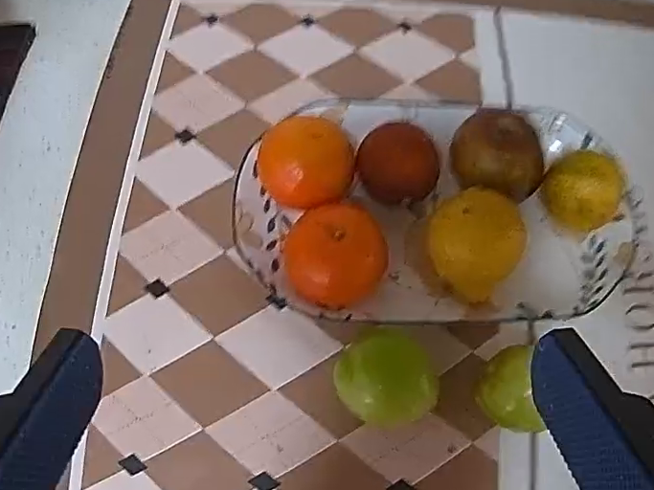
**Question:** If y counts upward from the bottom of the image, does min(y of the green fruit at (386, 380), y of the brown fruit at (492, 151)) equal the y of the green fruit at (386, 380)?
**Answer:** Yes.

**Question:** With y measured upward from the image's bottom edge, which of the green fruit at (386, 380) or the brown fruit at (492, 151) comes first when sorting by y ascending?
**Answer:** The green fruit.

**Question:** Suppose the green fruit at (386, 380) is dragged straight away from the brown fruit at (492, 151). Which way does it move in the camera's view, left or right?
**Answer:** Left.

**Question:** Tapping the plate at (567, 272) on its right edge sends it which way, toward the centre or away from the centre of the image?
**Answer:** Toward the centre.

**Question:** If a zoomed-in crop is centered on the brown fruit at (492, 151) and I want it on the green fruit at (386, 380) instead, which way do I slide the crop, right or left?
**Answer:** Left.

